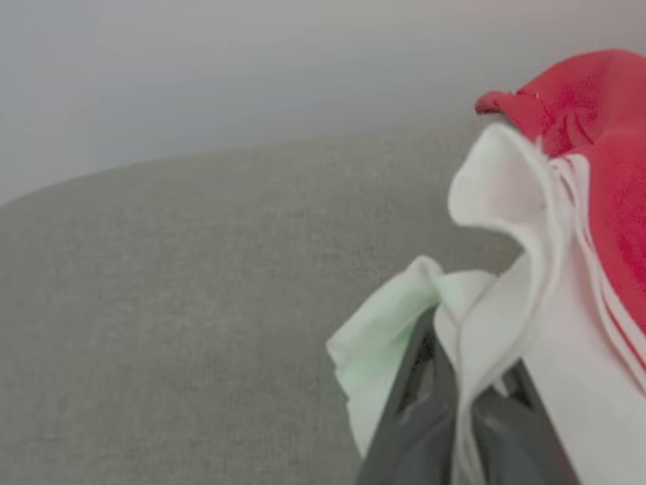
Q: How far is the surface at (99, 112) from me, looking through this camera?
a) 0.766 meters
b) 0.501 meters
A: b) 0.501 meters
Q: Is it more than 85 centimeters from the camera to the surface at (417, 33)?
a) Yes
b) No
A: b) No
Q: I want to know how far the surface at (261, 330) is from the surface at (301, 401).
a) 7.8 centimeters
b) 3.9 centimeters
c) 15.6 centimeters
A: b) 3.9 centimeters
